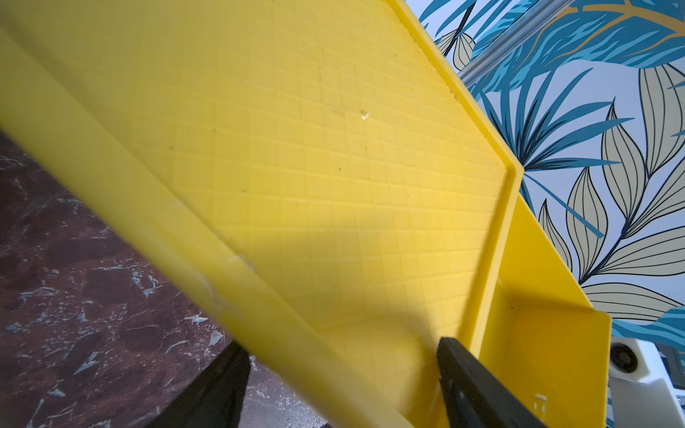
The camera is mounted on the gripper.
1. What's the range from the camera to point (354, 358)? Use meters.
It's about 0.079m away.
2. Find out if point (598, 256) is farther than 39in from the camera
No.
